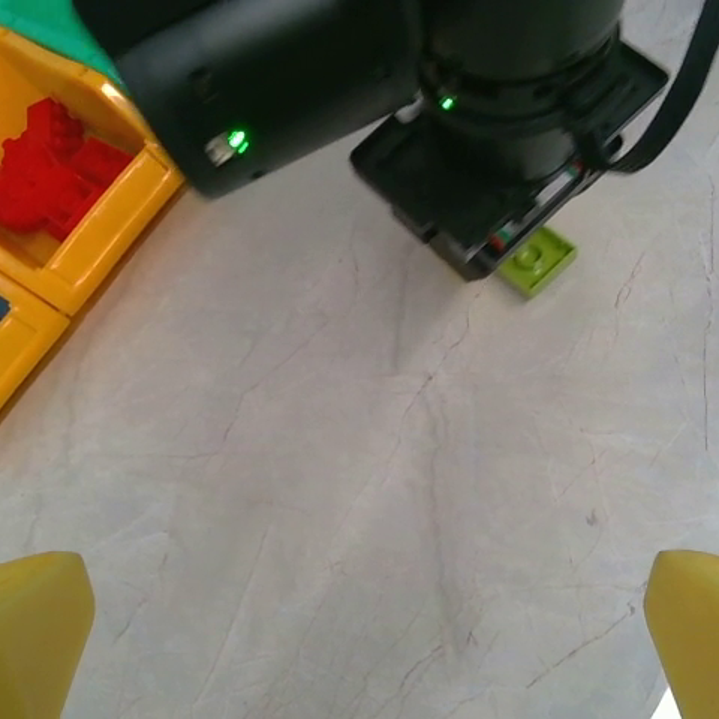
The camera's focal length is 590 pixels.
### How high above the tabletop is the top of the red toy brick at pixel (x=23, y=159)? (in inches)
1.3 inches

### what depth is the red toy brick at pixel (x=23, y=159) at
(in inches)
15.9 inches

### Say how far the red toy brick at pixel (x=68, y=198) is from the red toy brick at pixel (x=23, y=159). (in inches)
2.6 inches

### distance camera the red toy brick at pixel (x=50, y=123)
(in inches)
15.6 inches

